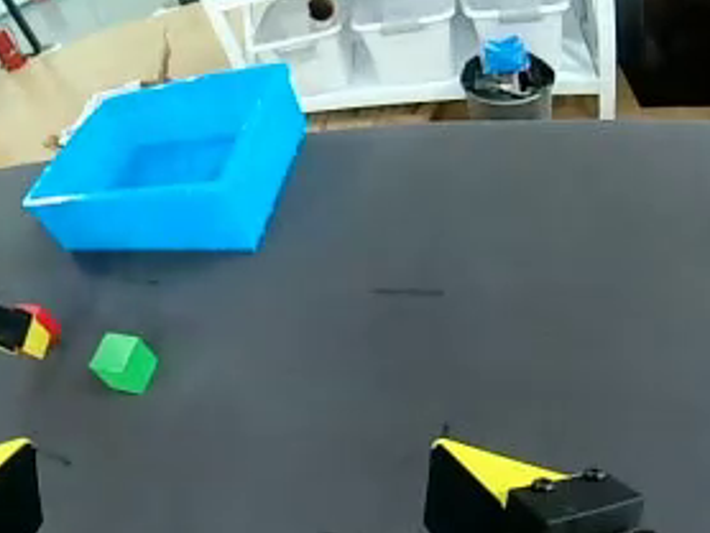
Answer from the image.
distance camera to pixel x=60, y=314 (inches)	16
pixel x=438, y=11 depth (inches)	55
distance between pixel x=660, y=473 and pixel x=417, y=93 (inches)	57
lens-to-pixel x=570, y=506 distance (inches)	3
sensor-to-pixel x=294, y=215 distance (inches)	17
